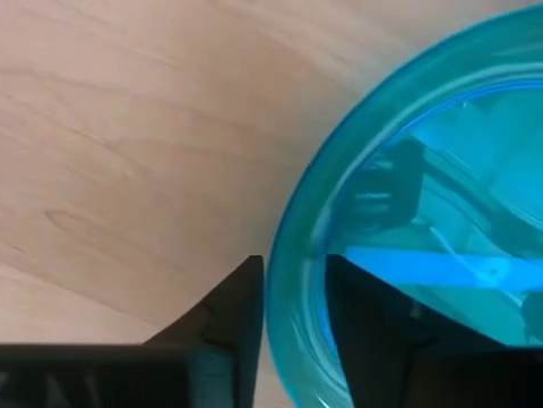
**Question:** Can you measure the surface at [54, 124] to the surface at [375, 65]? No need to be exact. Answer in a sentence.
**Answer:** The distance is about 3 inches.

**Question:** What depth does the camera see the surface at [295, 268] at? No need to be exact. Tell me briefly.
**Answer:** Roughly 5 inches.

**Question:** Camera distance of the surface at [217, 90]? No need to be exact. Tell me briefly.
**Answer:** Depth: 4 inches.

